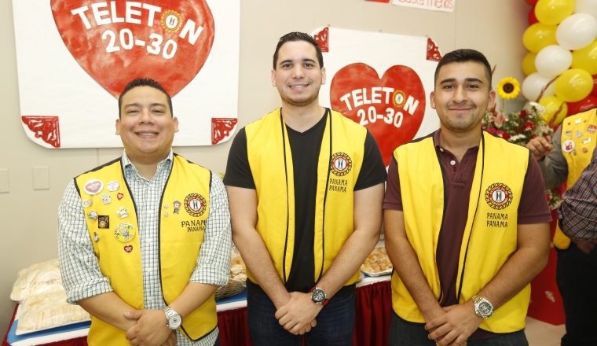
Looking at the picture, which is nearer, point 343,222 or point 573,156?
point 343,222

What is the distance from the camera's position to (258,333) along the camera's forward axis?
1.65 metres

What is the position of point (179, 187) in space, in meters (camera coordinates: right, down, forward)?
(-0.44, 0.05, 1.52)

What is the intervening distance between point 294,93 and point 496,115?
209 cm

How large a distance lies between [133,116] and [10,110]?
49.9 inches

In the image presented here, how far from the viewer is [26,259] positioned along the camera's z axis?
238cm

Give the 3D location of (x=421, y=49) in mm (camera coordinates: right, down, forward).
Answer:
(1027, -1027, 3395)

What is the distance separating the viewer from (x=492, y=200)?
1511 millimetres

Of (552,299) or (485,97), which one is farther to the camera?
(552,299)

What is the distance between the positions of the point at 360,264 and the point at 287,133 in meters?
0.61

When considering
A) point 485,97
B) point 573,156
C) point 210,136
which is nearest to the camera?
point 485,97

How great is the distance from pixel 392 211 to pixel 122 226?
3.32 ft

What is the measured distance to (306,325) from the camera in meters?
1.57

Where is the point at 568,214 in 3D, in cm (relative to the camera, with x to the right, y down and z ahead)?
(109, 17, 164)

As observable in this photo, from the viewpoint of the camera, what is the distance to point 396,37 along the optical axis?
328 centimetres

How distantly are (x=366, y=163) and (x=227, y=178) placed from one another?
0.58m

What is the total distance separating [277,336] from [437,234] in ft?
2.45

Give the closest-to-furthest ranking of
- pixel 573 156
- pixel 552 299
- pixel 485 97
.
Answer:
pixel 485 97, pixel 573 156, pixel 552 299

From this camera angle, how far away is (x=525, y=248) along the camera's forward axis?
4.97 feet

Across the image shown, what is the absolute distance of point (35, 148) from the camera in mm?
2338

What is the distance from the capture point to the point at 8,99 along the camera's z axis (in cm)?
225

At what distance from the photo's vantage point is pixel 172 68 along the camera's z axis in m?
2.57
